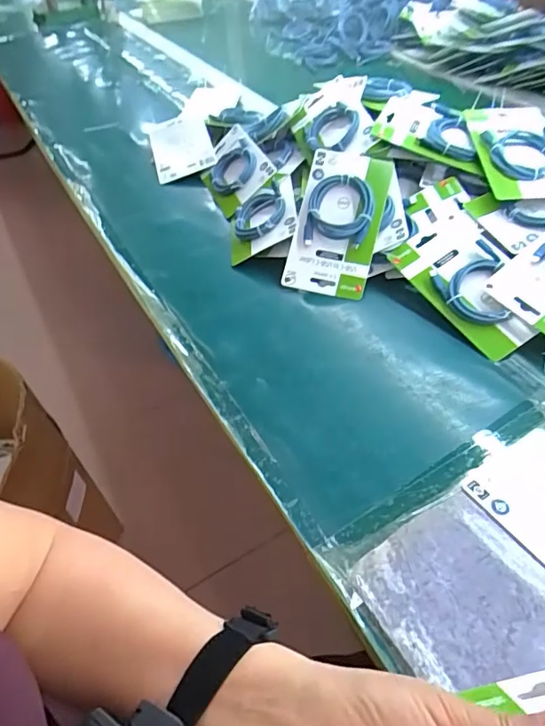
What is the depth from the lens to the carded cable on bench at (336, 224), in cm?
62.3
